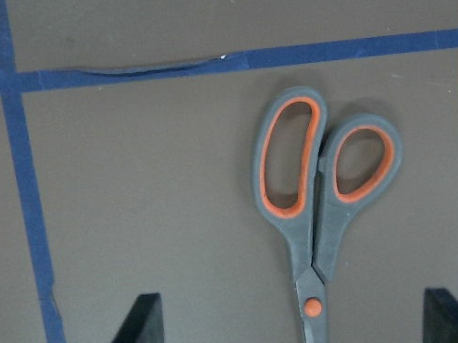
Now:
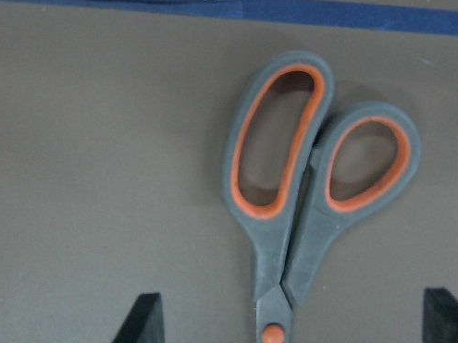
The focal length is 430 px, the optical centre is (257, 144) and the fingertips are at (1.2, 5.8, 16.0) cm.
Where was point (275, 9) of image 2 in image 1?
[272, 57]
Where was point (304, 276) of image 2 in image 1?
[329, 256]
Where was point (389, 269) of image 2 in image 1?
[395, 240]
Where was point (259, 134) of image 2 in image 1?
[276, 153]
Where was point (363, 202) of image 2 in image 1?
[364, 192]
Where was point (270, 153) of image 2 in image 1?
[287, 167]
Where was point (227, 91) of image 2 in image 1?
[246, 126]
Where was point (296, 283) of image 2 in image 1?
[324, 263]
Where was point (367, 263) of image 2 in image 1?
[377, 239]
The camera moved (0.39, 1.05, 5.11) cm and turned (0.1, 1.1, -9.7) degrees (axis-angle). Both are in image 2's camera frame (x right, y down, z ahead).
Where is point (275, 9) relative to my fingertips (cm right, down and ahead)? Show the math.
Match in image 1: (272, 57)
Lens distortion: small
Without the rotation = (272, 57) rotated by (-0.1, -1.1, 9.7) degrees = (278, 61)
Parallax in y = 61 − 9 = 52 px
Pixels from centre = 61 − 144 = -83 px
Depth = (focal length × move down − pixels from centre × move ahead) / parallax = (430 × 1.05 − (-83) × 5.11) / 52 = (451.5 − (-424.13)) / 52 = 875.63 / 52 = 16.8 cm
Right of the camera = (x − centre x) × depth / focal length = (275 − 257) × 16.8 / 430 = 0.7 cm
Down from the camera = (y − centre y) × depth / focal length = (9 − 144) × 16.8 / 430 = -5.3 cm
From the fingertips = (right, down, depth) − fingertips = (0.7, -5.3, 16.8) − (1.2, 5.8, 16.0) = (-0.5, -11.1, 0.8) cm
Is that point where the fingertips would close? no
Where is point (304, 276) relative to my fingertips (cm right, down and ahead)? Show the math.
Match in image 1: (329, 256)
Lens distortion: small
Without the rotation = (329, 256) rotated by (-0.1, -1.1, 9.7) degrees = (301, 266)
Parallax in y = 266 − 276 = -10 px
Pixels from centre = 266 − 144 = 122 px
Depth = (focal length × move down − pixels from centre × move ahead) / parallax = (430 × 1.05 − 122 × 5.11) / (-10) = (451.5 − 623.42) / (-10) = -171.92 / (-10) = 17.2 cm
Right of the camera = (x − centre x) × depth / focal length = (304 − 257) × 17.2 / 430 = 1.9 cm
Down from the camera = (y − centre y) × depth / focal length = (276 − 144) × 17.2 / 430 = 5.3 cm
From the fingertips = (right, down, depth) − fingertips = (1.9, 5.3, 17.2) − (1.2, 5.8, 16.0) = (0.7, -0.5, 1.2) cm
Is that point where the fingertips would close? maybe
